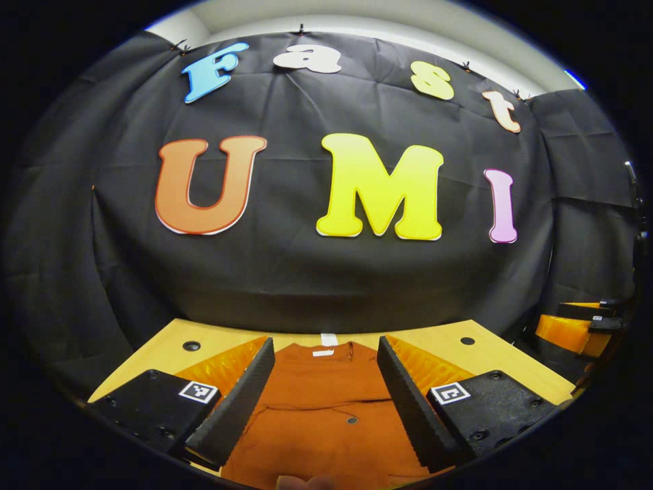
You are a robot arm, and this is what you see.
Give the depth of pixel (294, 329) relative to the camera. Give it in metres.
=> roughly 0.553 m
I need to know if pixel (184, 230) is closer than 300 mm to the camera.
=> no
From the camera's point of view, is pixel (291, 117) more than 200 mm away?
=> yes
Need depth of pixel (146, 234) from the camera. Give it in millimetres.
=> roughly 426 mm
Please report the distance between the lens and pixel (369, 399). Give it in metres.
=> roughly 0.292 m
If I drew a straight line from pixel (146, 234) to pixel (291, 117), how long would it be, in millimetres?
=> roughly 509 mm
